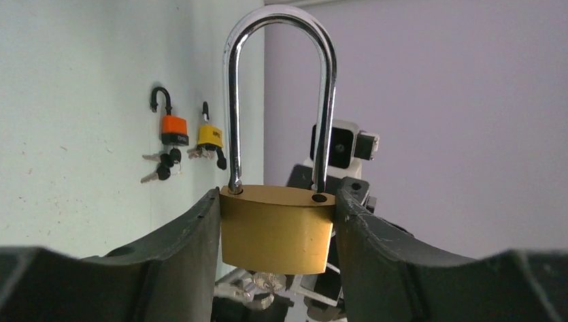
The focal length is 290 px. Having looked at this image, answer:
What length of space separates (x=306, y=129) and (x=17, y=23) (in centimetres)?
65.8

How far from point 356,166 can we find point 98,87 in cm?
30.2

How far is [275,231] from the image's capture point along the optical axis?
0.431ft

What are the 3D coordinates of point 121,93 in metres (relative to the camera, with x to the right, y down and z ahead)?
(-0.204, -0.084, 0.365)

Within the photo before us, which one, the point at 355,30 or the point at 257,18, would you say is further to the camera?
the point at 355,30

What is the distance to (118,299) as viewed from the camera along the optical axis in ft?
0.174

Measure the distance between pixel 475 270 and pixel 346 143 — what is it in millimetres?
239

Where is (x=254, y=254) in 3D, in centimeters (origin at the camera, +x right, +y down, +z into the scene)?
(-1.4, 4.4, 13.6)

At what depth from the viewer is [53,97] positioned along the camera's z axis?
0.287 meters

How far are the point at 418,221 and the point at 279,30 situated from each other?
669 millimetres

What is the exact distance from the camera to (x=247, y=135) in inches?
28.48

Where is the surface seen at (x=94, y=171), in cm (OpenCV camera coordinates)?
(-21.5, 1.2, 32.9)

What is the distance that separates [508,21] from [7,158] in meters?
0.972

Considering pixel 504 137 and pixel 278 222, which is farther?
pixel 504 137

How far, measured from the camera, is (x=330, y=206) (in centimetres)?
13.6

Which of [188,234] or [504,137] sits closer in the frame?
[188,234]

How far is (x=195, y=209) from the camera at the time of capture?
114 millimetres

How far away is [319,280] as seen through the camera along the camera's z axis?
8.52 inches

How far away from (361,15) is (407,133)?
0.352 metres

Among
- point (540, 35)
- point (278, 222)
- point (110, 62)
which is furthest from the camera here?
point (540, 35)

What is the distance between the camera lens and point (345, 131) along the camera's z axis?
275 millimetres

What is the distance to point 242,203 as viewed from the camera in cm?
13.2

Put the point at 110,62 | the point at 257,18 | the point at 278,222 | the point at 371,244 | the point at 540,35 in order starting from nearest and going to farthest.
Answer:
the point at 371,244 < the point at 257,18 < the point at 278,222 < the point at 110,62 < the point at 540,35
